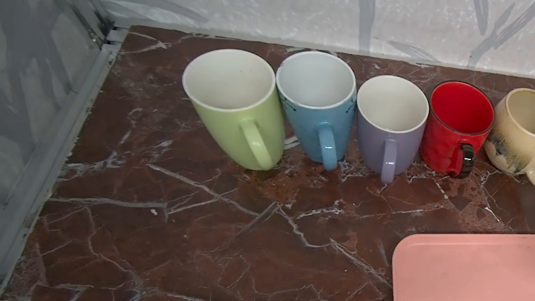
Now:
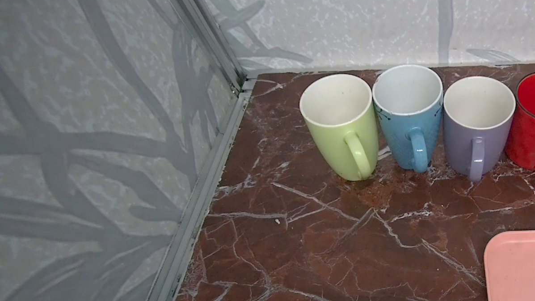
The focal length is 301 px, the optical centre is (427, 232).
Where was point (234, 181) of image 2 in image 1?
[92, 158]
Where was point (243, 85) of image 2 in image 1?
[109, 34]
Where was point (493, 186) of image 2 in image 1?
[406, 187]
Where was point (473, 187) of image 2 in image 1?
[387, 187]
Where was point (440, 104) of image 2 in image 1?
[352, 101]
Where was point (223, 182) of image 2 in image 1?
[74, 158]
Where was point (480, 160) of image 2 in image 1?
[392, 163]
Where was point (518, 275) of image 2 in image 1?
[424, 276]
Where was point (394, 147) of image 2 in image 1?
[302, 138]
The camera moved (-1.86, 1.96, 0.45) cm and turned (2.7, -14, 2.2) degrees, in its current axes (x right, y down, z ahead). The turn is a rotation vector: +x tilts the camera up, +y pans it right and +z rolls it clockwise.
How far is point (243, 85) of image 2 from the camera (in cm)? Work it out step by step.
In image 1: (109, 34)
Lens distortion: small, but non-square pixels can throw off triangulation
Estimated depth ~ 54.4 cm
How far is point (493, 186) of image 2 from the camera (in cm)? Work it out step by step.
In image 1: (406, 187)
Lens distortion: small
With the camera's turn undone = (406, 187) rotated by (-2.7, 14, -2.2) degrees = (479, 200)
Shift in x = 479 - 493 = -14 px
Pixels from centre = 479 - 427 = 52 px
Depth = (focal length * move right - pixels from centre * move ahead) / shift = (301 * (-1.86) - 52 * 0.45) / (-14) = (-559.86 - 23.4) / (-14) = -583.26 / (-14) = 41.7 cm
